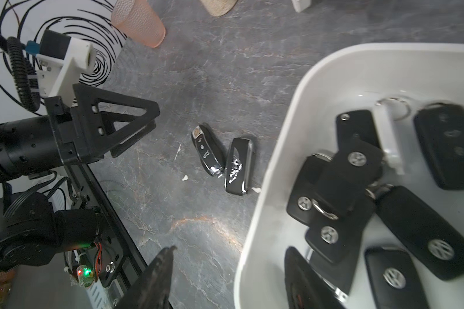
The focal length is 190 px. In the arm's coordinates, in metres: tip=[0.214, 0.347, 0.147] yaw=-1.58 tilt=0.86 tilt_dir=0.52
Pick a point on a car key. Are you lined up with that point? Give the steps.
Car key: pixel (429, 236)
Spot straight below the gripper: (294, 220)
Offset right in the image ≈ 0.103 m
Offset up in the image ≈ -0.003 m
Image right, in the arm's axes = (cos(yaw), sin(yaw)) = (cos(-1.58), sin(-1.58)) = (-0.009, -1.000)
Image up, in the arm's axes = (-sin(yaw), cos(yaw)) = (1.000, -0.009)
Move = offset right × image right + offset up × image up = 0.103 × (-0.009, -1.000) + (-0.003) × (1.000, -0.009) = (-0.004, -0.103) m
Goal = tip + move = (0.214, 0.347) + (-0.004, -0.103) = (0.210, 0.244) m
Length of the move = √((-0.004)² + (-0.103)²) = 0.103 m
Lined up (within 0.02 m)? 0.103 ≥ 0.02, so no
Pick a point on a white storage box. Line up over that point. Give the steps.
White storage box: pixel (332, 85)
Spot straight below the gripper: (294, 220)
Offset right in the image ≈ 0.052 m
Offset up in the image ≈ 0.122 m
Image right, in the arm's axes = (cos(yaw), sin(yaw)) = (cos(-1.58), sin(-1.58)) = (-0.009, -1.000)
Image up, in the arm's axes = (-sin(yaw), cos(yaw)) = (1.000, -0.009)
Move = offset right × image right + offset up × image up = 0.052 × (-0.009, -1.000) + 0.122 × (1.000, -0.009) = (0.122, -0.053) m
Goal = tip + move = (0.214, 0.347) + (0.122, -0.053) = (0.336, 0.294) m
Length of the move = √(0.122² + (-0.053)²) = 0.133 m
Lined up before moving (within 0.02 m)? 0.133 ≥ 0.02, so no
